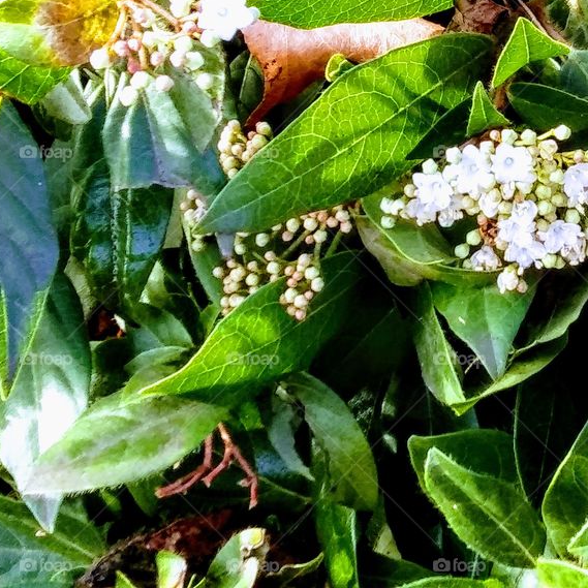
Query: Which is further into the scene, the yellowing leaf at x=53, y=23 or the curled dry leaf at x=315, y=45?
Result: The curled dry leaf.
Query: depth of the dark green leaf at x=352, y=134
Result: About 36.7 centimeters.
Query: Say how far the dark green leaf at x=352, y=134 is from the yellowing leaf at x=53, y=23.
Result: About 8.0 centimeters.
Query: Is the white flower cluster at x=514, y=200 out past 55 centimeters from the camera?
Result: Nope.
Query: Camera-to-point at x=564, y=107 range?
Result: About 37.6 centimeters.
Query: Compute the depth of the point at x=214, y=360 in camera coordinates.
Result: About 38.1 centimeters.
Query: Between the curled dry leaf at x=315, y=45 and the white flower cluster at x=514, y=200, how far is it?
Result: About 7.7 centimeters.
Query: What's the range from the camera to the point at x=202, y=113?
Result: About 38.3 centimeters.
